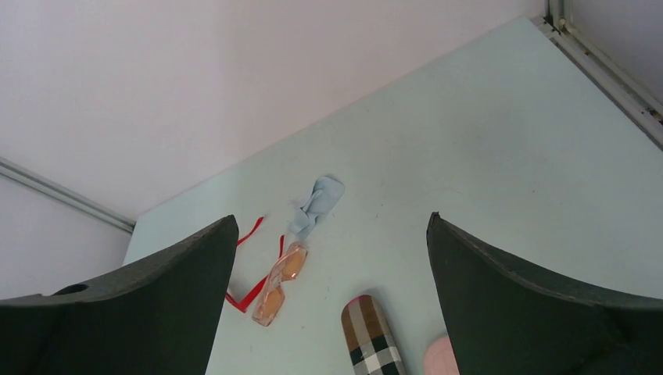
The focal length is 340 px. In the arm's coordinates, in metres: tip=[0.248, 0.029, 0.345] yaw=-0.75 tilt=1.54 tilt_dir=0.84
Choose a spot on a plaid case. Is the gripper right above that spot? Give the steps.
Plaid case: pixel (369, 339)
Where the gripper would land: (481, 355)
Offset right in the image ≈ -0.122 m
Offset up in the image ≈ 0.025 m
Image right, in the arm's axes = (cos(yaw), sin(yaw)) = (cos(-0.75), sin(-0.75)) = (0.732, -0.682)
Image up, in the arm's axes = (-sin(yaw), cos(yaw)) = (0.682, 0.732)
Move = offset right × image right + offset up × image up = -0.122 × (0.732, -0.682) + 0.025 × (0.682, 0.732) = (-0.072, 0.102) m
Goal = tip + move = (0.248, 0.029) + (-0.072, 0.102) = (0.176, 0.131) m
Length of the move = √((-0.072)² + 0.102²) = 0.125 m
Lined up (within 0.02 m)? 0.125 ≥ 0.02, so no
